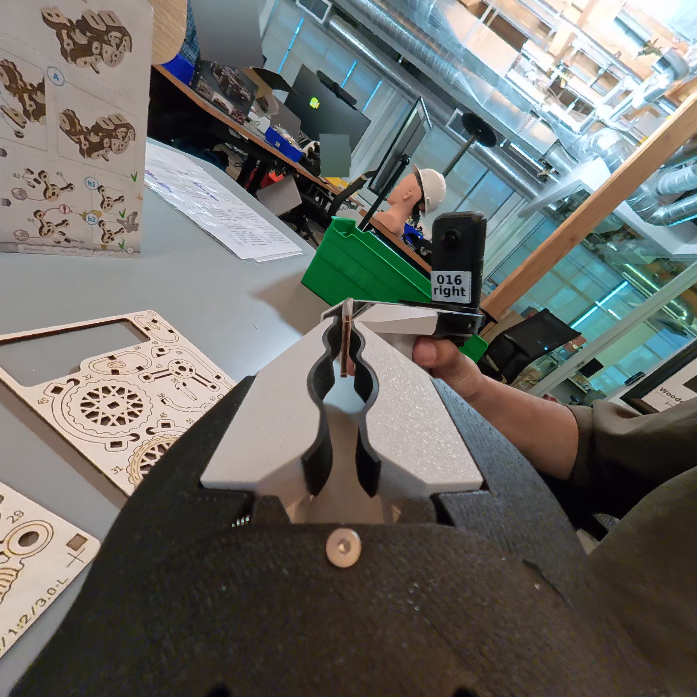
Between the surface at (620, 237) and the rectangular cut-out @ (109, 388), the one lying at greater depth is the surface at (620, 237).
The actual distance between the rectangular cut-out @ (109, 388) and the surface at (620, 237) is close to 610.2 cm.
Along the camera's viewing axis, the surface at (481, 360) is 206.6 cm out.
The surface at (293, 547) is at a depth of 5.0 cm.
In camera coordinates, the surface at (146, 287) has a depth of 22.2 cm.
The camera's distance to the surface at (122, 40) comes out to 18.2 cm.
The direct distance between the surface at (96, 213) and the surface at (146, 287) works out to 5.6 cm.
In camera coordinates, the surface at (664, 581) has a depth of 20.6 cm.
